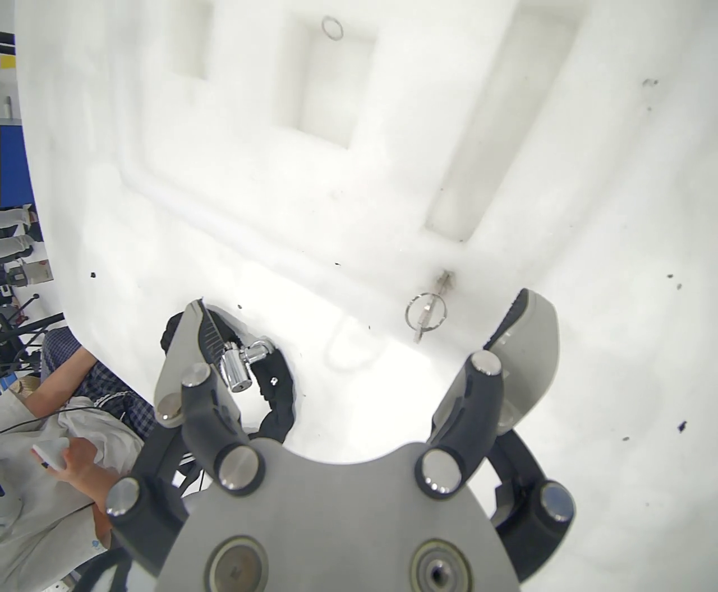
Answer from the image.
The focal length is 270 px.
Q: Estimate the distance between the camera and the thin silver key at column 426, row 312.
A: approximately 7.2 inches
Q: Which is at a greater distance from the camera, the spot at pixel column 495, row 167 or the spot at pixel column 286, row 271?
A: the spot at pixel column 286, row 271
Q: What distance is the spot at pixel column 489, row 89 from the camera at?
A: approximately 4.1 inches
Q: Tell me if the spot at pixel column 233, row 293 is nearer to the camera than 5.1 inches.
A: no
